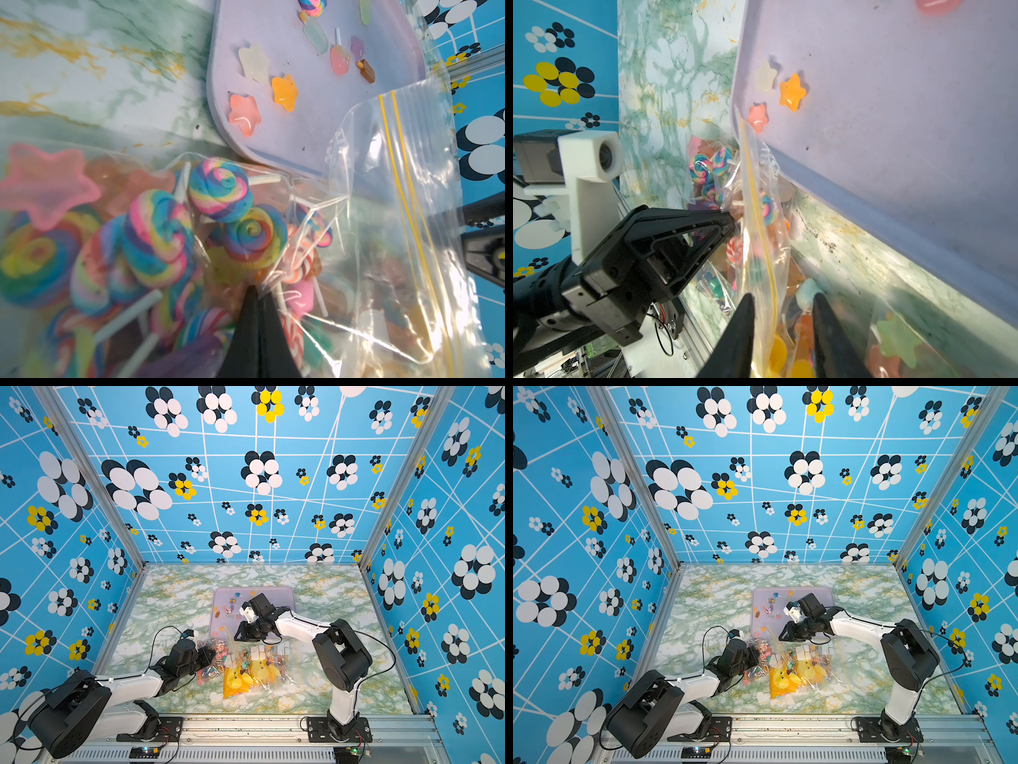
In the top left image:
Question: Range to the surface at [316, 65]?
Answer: I'd estimate 16.5 cm.

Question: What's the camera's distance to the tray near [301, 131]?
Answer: I'd estimate 14.9 cm.

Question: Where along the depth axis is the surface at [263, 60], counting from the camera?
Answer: It's 12.9 cm away.

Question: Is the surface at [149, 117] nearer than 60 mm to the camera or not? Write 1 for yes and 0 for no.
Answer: 0

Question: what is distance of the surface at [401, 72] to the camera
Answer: Close to 30.1 cm.

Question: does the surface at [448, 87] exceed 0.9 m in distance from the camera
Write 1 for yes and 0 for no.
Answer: 0

